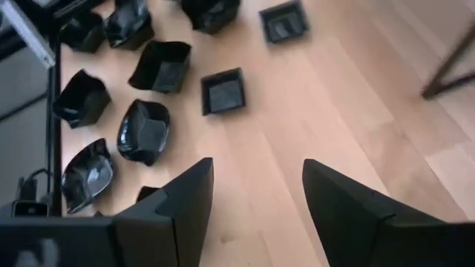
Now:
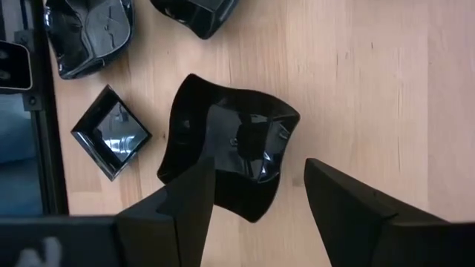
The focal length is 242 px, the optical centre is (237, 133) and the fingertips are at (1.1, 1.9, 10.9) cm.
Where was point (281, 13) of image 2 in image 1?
[192, 143]
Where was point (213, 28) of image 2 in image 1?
[155, 159]
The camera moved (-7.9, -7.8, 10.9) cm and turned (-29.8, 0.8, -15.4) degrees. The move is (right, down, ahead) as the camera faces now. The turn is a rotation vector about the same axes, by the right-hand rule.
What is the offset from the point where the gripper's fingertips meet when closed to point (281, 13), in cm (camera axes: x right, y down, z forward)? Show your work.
In image 1: (192, 143)
Lens distortion: small
With the camera's turn undone = (192, 143) rotated by (29.8, -0.8, 15.4) degrees = (200, -7)
Shift in x = 200 - 281 = -81 px
Pixels from centre = 200 - 237 = -37 px
Depth = (focal length * move right - pixels from centre * move ahead) / shift = (242 * (-7.9) - (-37) * 10.9) / (-81) = (-1911.8 - (-403.3)) / (-81) = -1508.5 / (-81) = 18.6 cm
Right of the camera = (x - centre x) * depth / focal length = (281 - 237) * 18.6 / 242 = 3.4 cm
Down from the camera = (y - centre y) * depth / focal length = (13 - 133) * 18.6 / 242 = -9.2 cm
Offset = (right, down, depth) - fingertips = (3.4, -9.2, 18.6) - (1.1, 1.9, 10.9) = (2.3, -11.1, 7.7) cm
Between the fingers? no
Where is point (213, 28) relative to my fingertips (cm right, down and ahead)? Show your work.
In image 1: (155, 159)
Lens distortion: small
With the camera's turn undone = (155, 159) rotated by (29.8, -0.8, 15.4) degrees = (156, 1)
Shift in x = 156 - 213 = -57 px
Pixels from centre = 156 - 237 = -81 px
Depth = (focal length * move right - pixels from centre * move ahead) / shift = (242 * (-7.9) - (-81) * 10.9) / (-57) = (-1911.8 - (-882.9)) / (-57) = -1028.9 / (-57) = 18.1 cm
Right of the camera = (x - centre x) * depth / focal length = (213 - 237) * 18.1 / 242 = -1.8 cm
Down from the camera = (y - centre y) * depth / focal length = (28 - 133) * 18.1 / 242 = -7.9 cm
Offset = (right, down, depth) - fingertips = (-1.8, -7.9, 18.1) - (1.1, 1.9, 10.9) = (-2.9, -9.8, 7.2) cm
Between the fingers? no
